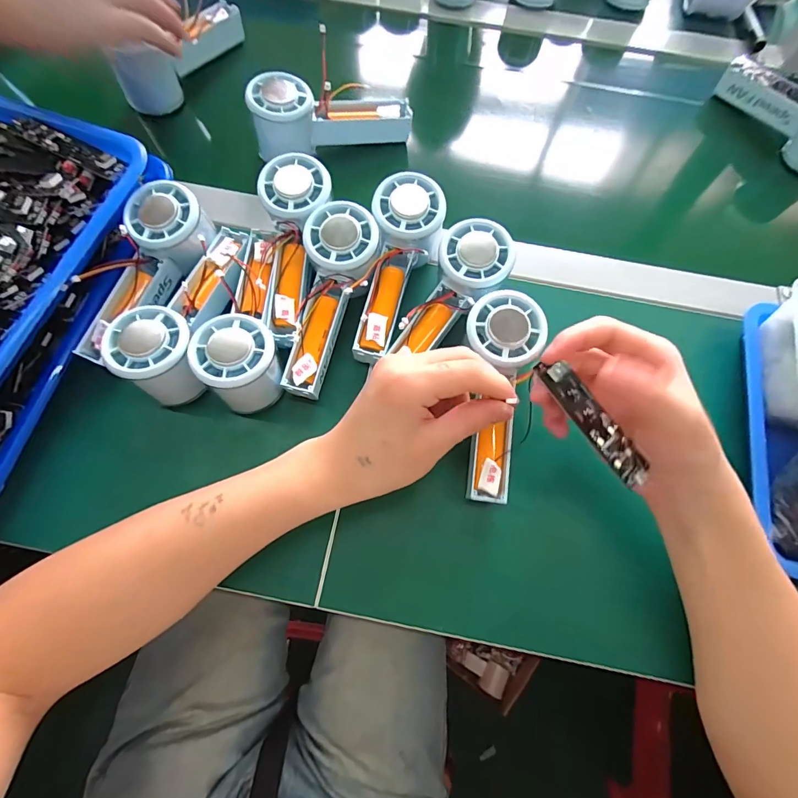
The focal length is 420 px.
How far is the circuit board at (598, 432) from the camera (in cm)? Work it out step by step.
Opposite edges: (540, 361), (640, 484)
True size: about 9.5 cm
Apparent size = sqrt((640 - 540)^2 + (484 - 361)^2) = 159 px
Depth = focal length * true size / apparent size = 420 * 9.5 / 159 = 25.1 cm
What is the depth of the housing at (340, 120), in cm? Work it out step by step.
Opposite edges: (251, 119), (407, 99)
True size: about 15.0 cm
Apparent size = sqrt((407 - 251)^2 + (119 - 99)^2) = 157 px
Depth = focal length * true size / apparent size = 420 * 15.0 / 157 = 40.1 cm
